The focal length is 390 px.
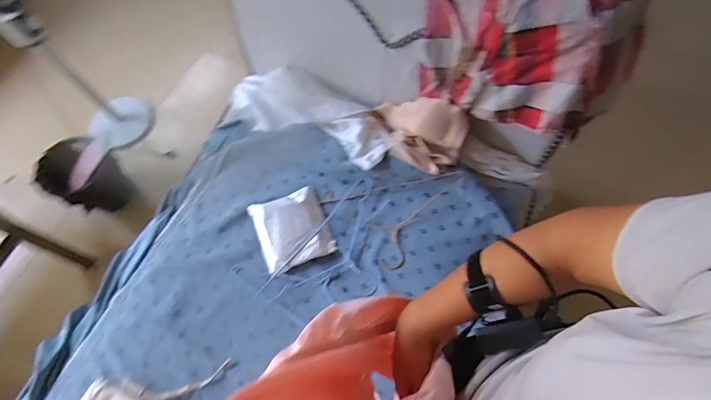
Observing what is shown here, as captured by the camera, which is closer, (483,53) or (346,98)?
(483,53)

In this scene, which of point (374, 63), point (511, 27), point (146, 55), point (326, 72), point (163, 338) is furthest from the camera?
point (146, 55)

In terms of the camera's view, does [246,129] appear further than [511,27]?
Yes

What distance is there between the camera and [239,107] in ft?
3.908

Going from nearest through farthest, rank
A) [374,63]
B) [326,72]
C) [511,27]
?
[511,27], [374,63], [326,72]

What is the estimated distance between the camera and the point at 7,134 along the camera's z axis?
5.565ft

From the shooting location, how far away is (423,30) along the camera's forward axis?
89.7 centimetres

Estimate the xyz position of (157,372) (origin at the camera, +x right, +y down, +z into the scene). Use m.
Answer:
(-0.435, 0.380, 0.878)

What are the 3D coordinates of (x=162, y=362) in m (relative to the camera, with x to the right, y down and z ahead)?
(-0.428, 0.362, 0.888)

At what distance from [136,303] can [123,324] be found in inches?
2.01

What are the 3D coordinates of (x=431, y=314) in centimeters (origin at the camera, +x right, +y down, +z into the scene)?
(9.3, 14.0, 47.1)

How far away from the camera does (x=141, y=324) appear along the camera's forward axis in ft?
3.032

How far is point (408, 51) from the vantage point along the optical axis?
3.018 feet

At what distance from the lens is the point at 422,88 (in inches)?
39.10

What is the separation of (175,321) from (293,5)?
814 mm

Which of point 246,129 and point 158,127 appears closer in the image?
point 246,129

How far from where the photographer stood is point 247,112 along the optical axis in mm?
1171

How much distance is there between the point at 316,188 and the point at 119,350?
0.582 meters

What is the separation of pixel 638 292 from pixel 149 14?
6.928 ft

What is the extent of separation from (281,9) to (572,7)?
0.678m

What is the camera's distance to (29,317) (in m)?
1.394

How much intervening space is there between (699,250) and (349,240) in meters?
0.776

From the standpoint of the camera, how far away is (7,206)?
1762mm
